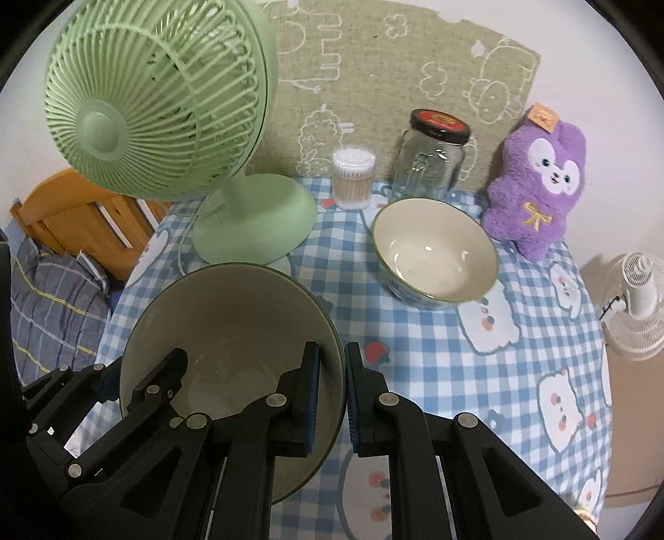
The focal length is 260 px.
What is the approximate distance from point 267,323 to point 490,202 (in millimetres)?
342

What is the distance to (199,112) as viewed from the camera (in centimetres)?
10.2

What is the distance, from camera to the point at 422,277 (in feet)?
0.824

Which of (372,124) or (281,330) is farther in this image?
(372,124)

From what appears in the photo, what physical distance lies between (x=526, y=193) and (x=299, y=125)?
1.041ft

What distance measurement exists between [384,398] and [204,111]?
0.527ft

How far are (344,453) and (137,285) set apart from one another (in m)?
0.312

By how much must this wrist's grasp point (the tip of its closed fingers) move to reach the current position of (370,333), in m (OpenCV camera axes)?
(0.037, 0.010, 0.111)

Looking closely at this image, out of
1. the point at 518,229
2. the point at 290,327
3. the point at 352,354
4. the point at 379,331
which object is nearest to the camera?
the point at 352,354

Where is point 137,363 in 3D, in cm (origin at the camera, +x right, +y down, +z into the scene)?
(-11.0, 4.5, 11.1)

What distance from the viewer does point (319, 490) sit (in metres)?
0.162

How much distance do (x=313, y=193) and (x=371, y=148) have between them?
10.8 cm

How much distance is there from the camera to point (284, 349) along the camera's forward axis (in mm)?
149

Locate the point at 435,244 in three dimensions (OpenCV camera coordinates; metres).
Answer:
(0.114, -0.044, 0.256)

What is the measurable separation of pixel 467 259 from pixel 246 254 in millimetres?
242

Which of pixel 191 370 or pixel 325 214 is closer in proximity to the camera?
pixel 191 370

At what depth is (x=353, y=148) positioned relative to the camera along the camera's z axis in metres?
0.298

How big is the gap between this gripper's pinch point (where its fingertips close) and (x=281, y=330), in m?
0.035

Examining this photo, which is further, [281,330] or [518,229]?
[518,229]

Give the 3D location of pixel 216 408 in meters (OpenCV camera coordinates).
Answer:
(-0.074, 0.080, 0.140)

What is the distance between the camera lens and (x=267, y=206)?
0.308 metres

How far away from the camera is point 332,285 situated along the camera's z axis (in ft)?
0.885

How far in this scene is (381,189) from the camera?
357 mm

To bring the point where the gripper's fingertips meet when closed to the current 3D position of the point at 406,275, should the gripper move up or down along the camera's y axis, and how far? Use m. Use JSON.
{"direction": "up", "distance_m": 0.046}

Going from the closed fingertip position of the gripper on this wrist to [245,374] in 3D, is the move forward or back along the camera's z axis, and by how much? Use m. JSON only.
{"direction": "forward", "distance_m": 0.030}

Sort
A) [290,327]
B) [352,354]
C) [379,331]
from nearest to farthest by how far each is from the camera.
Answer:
[352,354] < [290,327] < [379,331]

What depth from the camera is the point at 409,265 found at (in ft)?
0.837
